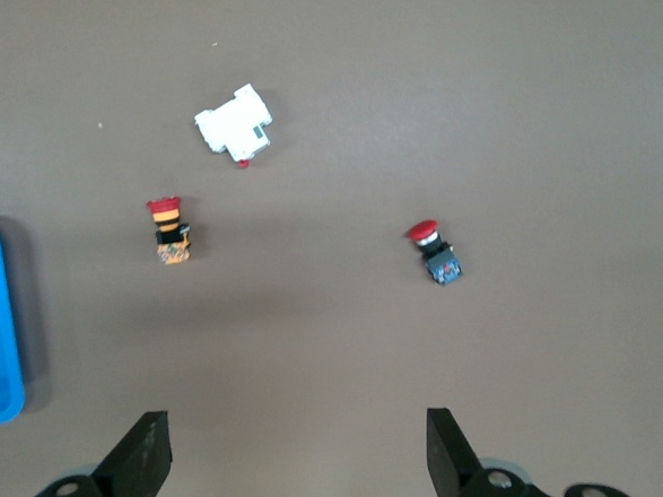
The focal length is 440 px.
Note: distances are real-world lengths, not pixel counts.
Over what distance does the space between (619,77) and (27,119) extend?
714 millimetres

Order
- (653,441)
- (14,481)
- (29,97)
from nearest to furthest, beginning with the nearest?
(29,97) < (14,481) < (653,441)

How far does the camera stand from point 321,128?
20.94 inches

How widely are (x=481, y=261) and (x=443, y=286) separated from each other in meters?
0.06

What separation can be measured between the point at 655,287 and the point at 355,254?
1.348 ft

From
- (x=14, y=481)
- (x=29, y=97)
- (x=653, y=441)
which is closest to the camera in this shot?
(x=29, y=97)

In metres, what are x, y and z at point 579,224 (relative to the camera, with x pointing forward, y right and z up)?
(0.568, 0.323, 0.031)

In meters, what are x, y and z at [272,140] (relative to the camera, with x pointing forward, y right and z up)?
(0.532, -0.071, 0.131)

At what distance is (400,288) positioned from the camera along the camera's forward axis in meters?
0.57

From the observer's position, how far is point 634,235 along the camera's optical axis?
0.57 metres

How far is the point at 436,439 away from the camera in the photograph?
13.2 cm

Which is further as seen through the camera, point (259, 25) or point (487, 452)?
point (487, 452)

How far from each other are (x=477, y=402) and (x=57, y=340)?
1.876 feet

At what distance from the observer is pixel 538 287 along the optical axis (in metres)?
0.58

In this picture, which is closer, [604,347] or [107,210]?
[107,210]

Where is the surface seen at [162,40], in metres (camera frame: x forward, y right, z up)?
(0.506, -0.196, 0.241)

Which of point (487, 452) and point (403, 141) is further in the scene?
point (487, 452)

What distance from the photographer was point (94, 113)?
515mm

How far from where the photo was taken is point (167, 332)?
22.25 inches

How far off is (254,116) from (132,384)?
38.5cm

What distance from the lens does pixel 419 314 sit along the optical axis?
0.58m

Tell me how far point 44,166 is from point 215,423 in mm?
393

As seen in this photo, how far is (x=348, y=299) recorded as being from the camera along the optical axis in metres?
0.57
